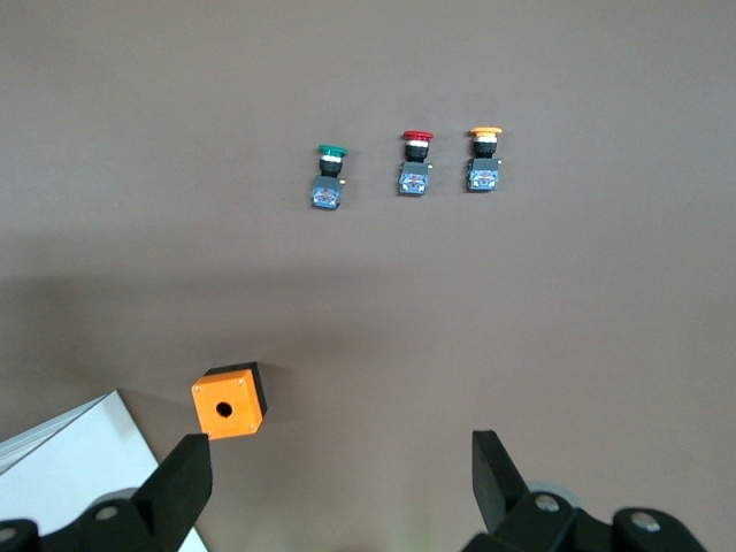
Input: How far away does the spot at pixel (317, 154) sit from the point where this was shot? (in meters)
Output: 0.587 meters
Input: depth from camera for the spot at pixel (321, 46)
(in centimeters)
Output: 56.5 centimeters
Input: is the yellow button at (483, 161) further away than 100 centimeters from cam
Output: Nope
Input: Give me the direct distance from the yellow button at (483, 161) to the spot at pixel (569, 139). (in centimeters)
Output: 12.4 centimeters
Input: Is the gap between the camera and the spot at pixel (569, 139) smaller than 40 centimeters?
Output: Nope
